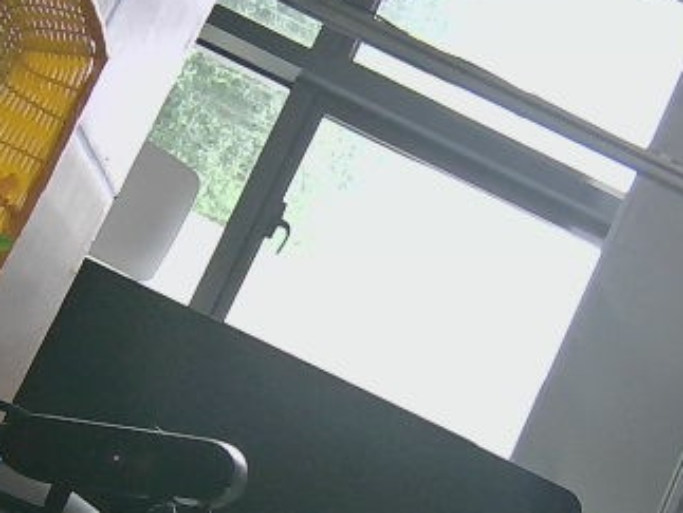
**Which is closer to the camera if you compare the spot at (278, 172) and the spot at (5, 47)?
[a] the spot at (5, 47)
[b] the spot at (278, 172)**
a

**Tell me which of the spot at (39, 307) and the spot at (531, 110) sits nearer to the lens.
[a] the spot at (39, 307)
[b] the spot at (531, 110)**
a

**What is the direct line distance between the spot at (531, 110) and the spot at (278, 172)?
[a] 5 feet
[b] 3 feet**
a

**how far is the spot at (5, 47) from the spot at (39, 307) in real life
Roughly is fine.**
2 feet

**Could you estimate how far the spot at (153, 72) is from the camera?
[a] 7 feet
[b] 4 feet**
b

